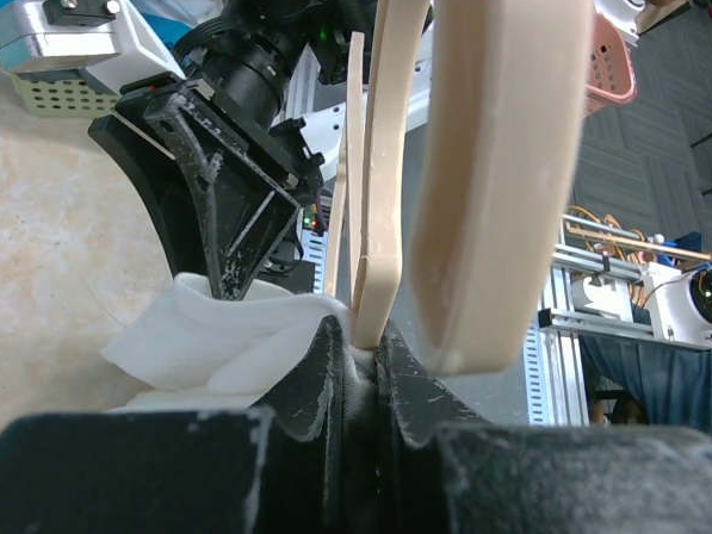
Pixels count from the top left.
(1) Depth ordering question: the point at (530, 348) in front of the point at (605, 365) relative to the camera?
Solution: yes
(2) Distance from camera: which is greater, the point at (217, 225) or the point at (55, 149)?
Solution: point at (55, 149)
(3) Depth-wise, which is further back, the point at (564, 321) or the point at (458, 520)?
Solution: point at (564, 321)
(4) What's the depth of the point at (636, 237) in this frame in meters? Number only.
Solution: 1.383
